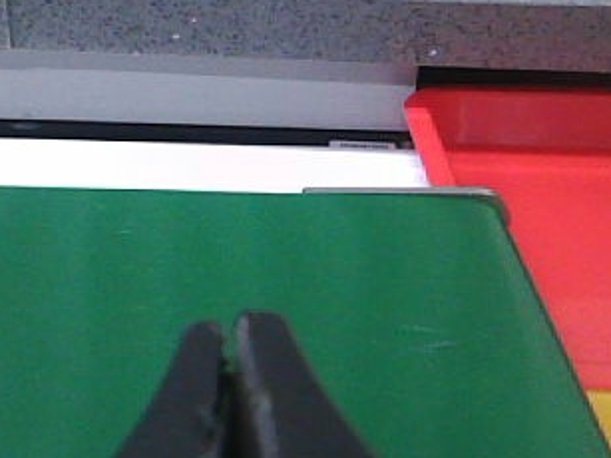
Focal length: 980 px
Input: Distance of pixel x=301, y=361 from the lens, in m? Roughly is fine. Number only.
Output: 0.10
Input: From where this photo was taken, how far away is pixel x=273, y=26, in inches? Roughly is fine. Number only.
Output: 20
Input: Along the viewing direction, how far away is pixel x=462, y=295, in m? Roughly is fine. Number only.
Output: 0.33
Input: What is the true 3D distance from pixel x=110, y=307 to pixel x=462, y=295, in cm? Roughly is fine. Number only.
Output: 11
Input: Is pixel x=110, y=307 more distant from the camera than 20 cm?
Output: Yes.
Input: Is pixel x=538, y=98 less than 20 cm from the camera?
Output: No.
